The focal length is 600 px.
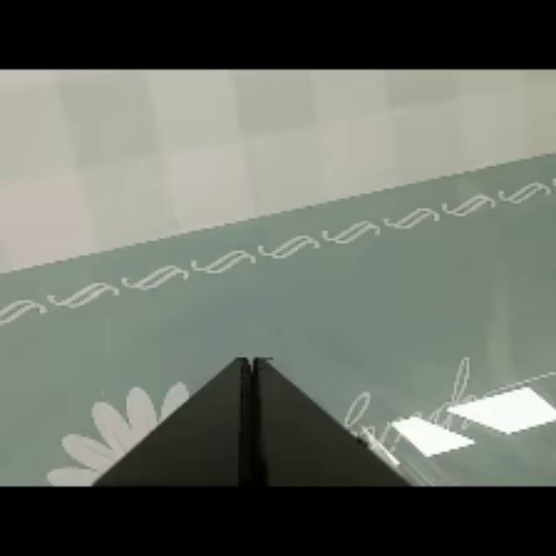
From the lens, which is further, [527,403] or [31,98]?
[527,403]

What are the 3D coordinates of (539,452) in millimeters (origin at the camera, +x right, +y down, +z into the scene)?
(175, 103, 372)

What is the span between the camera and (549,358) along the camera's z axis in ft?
1.178

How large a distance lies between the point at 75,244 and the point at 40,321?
4.0cm

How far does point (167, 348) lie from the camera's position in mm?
299

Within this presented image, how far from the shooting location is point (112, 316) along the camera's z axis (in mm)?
289

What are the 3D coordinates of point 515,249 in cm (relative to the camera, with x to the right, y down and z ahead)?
(14.5, -2.2, 33.7)

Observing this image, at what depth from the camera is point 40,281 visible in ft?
0.910

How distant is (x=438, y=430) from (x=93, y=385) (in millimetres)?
198

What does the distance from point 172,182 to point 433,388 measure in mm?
188

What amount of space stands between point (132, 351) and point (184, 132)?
0.109m

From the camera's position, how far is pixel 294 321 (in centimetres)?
31.3

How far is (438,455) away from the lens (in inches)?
13.92

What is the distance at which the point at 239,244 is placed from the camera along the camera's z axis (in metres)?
0.297

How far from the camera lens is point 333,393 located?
32.8 cm

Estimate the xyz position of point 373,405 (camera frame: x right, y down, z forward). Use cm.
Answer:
(6.4, 6.7, 33.6)

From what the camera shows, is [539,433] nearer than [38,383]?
No

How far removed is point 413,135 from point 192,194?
11.8 cm

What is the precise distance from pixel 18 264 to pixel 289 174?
135 millimetres

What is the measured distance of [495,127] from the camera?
12.51 inches
